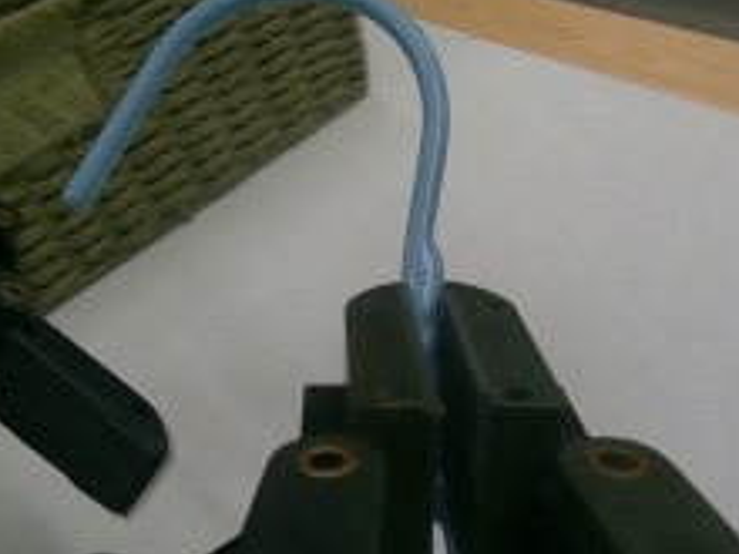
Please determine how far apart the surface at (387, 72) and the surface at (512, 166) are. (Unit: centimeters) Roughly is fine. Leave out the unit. 12
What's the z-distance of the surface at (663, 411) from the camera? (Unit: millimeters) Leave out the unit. 256
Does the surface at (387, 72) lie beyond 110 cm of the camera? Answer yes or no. No.
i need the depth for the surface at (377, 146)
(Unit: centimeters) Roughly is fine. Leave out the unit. 39
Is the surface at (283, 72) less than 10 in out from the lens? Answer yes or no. No.
